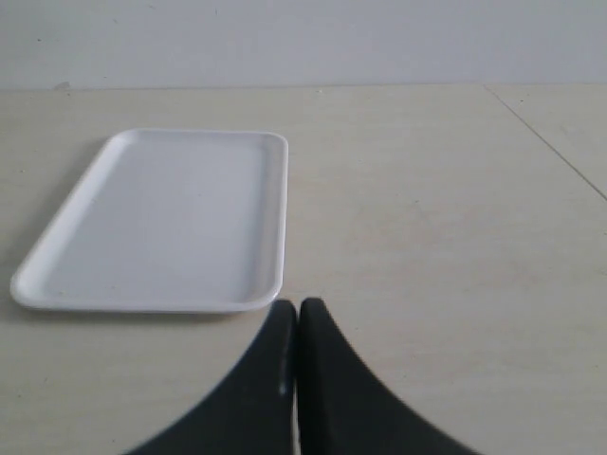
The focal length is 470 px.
From the camera, how far is the tray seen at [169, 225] in centimeters? Digits only.
40.9

The tray is on the left or the right of the end effector?
left

